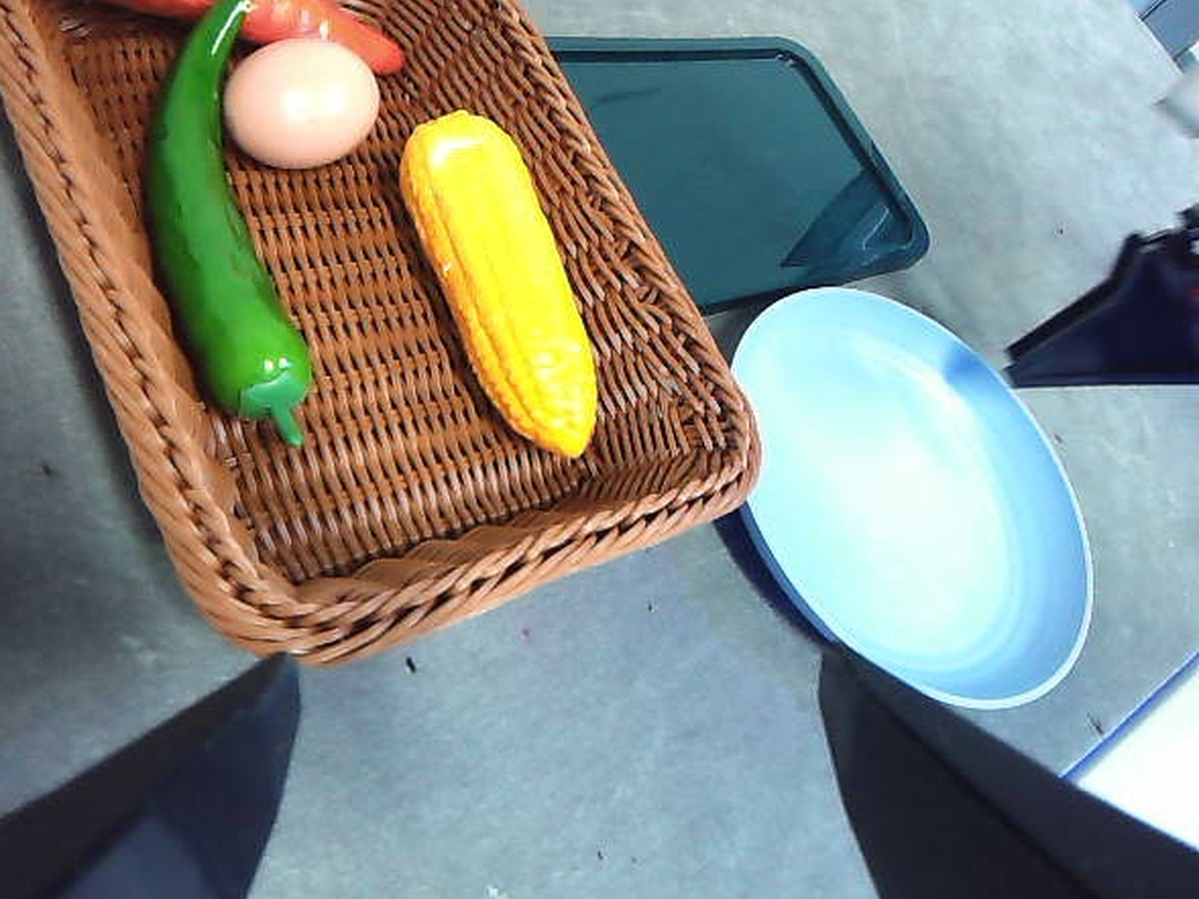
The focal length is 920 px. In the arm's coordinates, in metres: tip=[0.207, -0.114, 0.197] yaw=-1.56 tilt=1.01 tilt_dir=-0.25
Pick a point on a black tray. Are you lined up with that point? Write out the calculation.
Black tray: at (731, 155)
Going straight down, the gripper lands at: (329, 891)
Error right in the image ≈ 0.162 m
Error up in the image ≈ 0.368 m
Image right, in the arm's axes = (cos(yaw), sin(yaw)) = (cos(-1.56), sin(-1.56)) = (0.011, -1.000)
Image up, in the arm's axes = (-sin(yaw), cos(yaw)) = (1.000, 0.011)
Move = error right × image right + error up × image up = 0.162 × (0.011, -1.000) + 0.368 × (1.000, 0.011) = (0.370, -0.158) m
Target = tip + move = (0.207, -0.114) + (0.370, -0.158) = (0.577, -0.272) m
Length of the move = √(0.370² + (-0.158)²) = 0.402 m
Lined up (within 0.02 m)? 0.402 ≥ 0.02, so no
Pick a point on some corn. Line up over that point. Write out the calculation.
Corn: at (501, 279)
Going straight down, the gripper lands at: (329, 891)
Error right in the image ≈ 0.023 m
Error up in the image ≈ 0.185 m
Image right, in the arm's axes = (cos(yaw), sin(yaw)) = (cos(-1.56), sin(-1.56)) = (0.011, -1.000)
Image up, in the arm's axes = (-sin(yaw), cos(yaw)) = (1.000, 0.011)
Move = error right × image right + error up × image up = 0.023 × (0.011, -1.000) + 0.185 × (1.000, 0.011) = (0.185, -0.021) m
Target = tip + move = (0.207, -0.114) + (0.185, -0.021) = (0.392, -0.135) m
Length of the move = √(0.185² + (-0.021)²) = 0.186 m
Lined up before moving (within 0.02 m)? 0.186 ≥ 0.02, so no
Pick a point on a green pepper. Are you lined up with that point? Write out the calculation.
Green pepper: at (208, 236)
Going straight down, the gripper lands at: (329, 891)
Error right in the image ≈ -0.072 m
Error up in the image ≈ 0.176 m
Image right, in the arm's axes = (cos(yaw), sin(yaw)) = (cos(-1.56), sin(-1.56)) = (0.011, -1.000)
Image up, in the arm's axes = (-sin(yaw), cos(yaw)) = (1.000, 0.011)
Move = error right × image right + error up × image up = -0.072 × (0.011, -1.000) + 0.176 × (1.000, 0.011) = (0.175, 0.074) m
Target = tip + move = (0.207, -0.114) + (0.175, 0.074) = (0.382, -0.040) m
Length of the move = √(0.175² + 0.074²) = 0.190 m
Lined up (within 0.02 m)? 0.190 ≥ 0.02, so no
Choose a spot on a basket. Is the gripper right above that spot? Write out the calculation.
Basket: at (123, 397)
Going straight down, the gripper lands at: (329, 891)
Error right in the image ≈ -0.078 m
Error up in the image ≈ 0.099 m
Image right, in the arm's axes = (cos(yaw), sin(yaw)) = (cos(-1.56), sin(-1.56)) = (0.011, -1.000)
Image up, in the arm's axes = (-sin(yaw), cos(yaw)) = (1.000, 0.011)
Move = error right × image right + error up × image up = -0.078 × (0.011, -1.000) + 0.099 × (1.000, 0.011) = (0.098, 0.079) m
Target = tip + move = (0.207, -0.114) + (0.098, 0.079) = (0.305, -0.035) m
Length of the move = √(0.098² + 0.079²) = 0.126 m
Lined up (within 0.02 m)? 0.126 ≥ 0.02, so no
